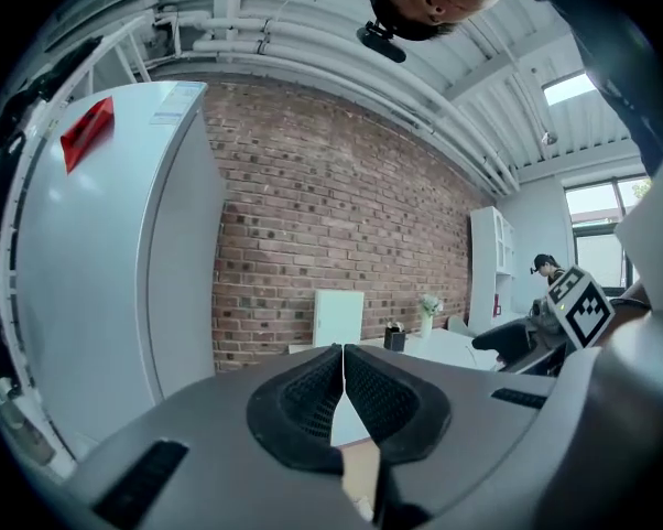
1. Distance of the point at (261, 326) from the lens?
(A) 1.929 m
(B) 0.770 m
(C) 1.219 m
(B) 0.770 m
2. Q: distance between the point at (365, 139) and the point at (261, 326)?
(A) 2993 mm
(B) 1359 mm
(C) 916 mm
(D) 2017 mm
(B) 1359 mm
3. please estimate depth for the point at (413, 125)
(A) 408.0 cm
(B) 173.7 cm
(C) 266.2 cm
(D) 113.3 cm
(D) 113.3 cm
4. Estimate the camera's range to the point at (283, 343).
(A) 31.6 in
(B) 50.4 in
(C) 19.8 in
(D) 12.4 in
(A) 31.6 in
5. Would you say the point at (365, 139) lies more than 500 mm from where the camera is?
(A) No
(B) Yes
(B) Yes
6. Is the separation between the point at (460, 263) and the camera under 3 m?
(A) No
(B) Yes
(B) Yes
